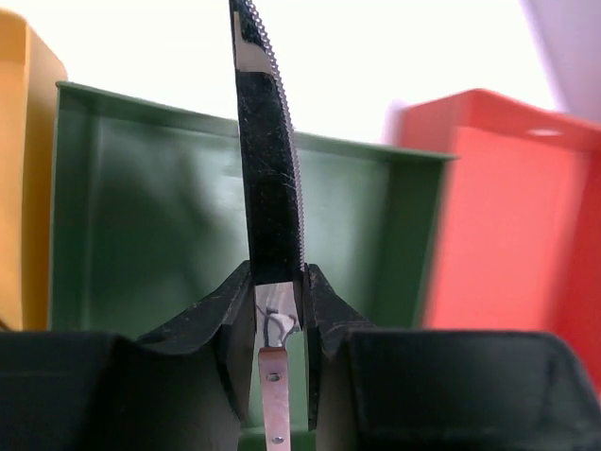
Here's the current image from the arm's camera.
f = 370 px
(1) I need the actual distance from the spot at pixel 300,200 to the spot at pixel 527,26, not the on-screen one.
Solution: approximately 279 millimetres
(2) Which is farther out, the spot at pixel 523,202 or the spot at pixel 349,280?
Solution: the spot at pixel 523,202
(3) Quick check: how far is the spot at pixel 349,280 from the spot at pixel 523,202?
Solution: approximately 167 millimetres
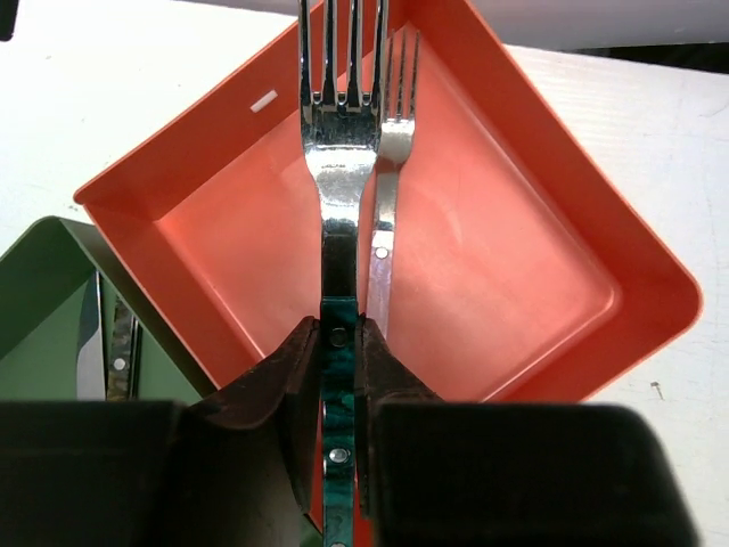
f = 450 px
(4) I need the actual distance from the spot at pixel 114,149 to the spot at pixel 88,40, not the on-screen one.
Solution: approximately 67 millimetres
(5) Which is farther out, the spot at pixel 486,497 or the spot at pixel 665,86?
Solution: the spot at pixel 665,86
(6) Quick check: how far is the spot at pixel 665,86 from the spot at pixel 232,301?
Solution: approximately 259 millimetres
